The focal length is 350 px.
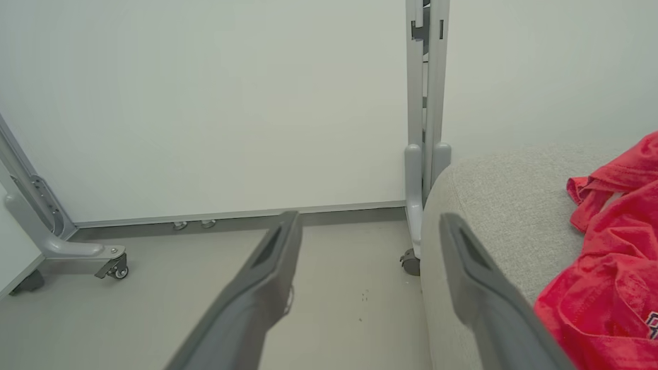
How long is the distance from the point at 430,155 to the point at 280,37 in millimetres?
424

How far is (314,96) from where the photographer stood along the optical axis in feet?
2.555

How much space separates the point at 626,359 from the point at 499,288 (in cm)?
18.5

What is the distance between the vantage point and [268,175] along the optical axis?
0.893 metres

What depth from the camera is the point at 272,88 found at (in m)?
0.777

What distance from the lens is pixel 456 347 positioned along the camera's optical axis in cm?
34.0

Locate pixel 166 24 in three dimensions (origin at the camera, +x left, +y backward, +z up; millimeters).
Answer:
(326, -725, 323)

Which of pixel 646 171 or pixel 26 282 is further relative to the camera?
pixel 26 282

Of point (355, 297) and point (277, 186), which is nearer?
point (355, 297)

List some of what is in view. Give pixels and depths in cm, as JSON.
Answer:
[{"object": "seat", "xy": [492, 202], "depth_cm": 41.6}]

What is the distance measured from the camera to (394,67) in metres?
0.732

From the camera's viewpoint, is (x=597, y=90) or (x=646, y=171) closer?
(x=646, y=171)

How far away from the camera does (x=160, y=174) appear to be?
0.919 meters

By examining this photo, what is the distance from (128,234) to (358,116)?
795mm

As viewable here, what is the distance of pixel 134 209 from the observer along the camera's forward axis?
3.228 feet

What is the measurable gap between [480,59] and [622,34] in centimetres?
28.6

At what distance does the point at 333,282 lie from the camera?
0.797 m

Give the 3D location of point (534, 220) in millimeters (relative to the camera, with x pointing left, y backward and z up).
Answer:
(-227, -364, -39)
